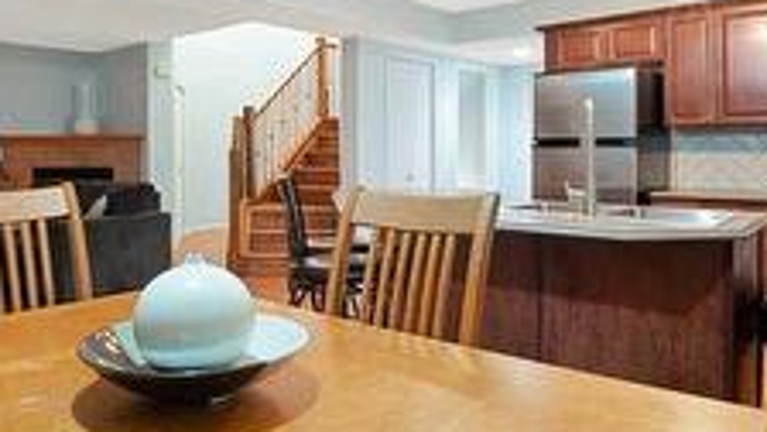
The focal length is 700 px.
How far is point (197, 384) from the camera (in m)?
0.98
